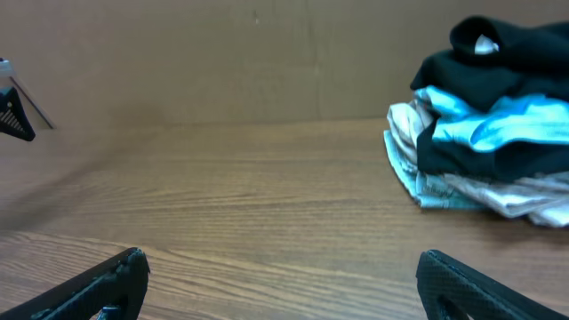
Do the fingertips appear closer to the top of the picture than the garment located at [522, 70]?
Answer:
No
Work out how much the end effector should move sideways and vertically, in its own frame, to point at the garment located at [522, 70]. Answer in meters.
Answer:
Right by 0.236 m; up by 0.033 m
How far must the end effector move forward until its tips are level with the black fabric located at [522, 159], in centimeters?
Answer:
18.5 cm
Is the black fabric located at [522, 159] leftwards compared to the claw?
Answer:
No
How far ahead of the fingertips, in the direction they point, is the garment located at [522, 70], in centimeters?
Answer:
22.3 cm
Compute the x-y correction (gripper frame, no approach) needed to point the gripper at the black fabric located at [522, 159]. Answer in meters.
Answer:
Right by 0.235 m; down by 0.046 m
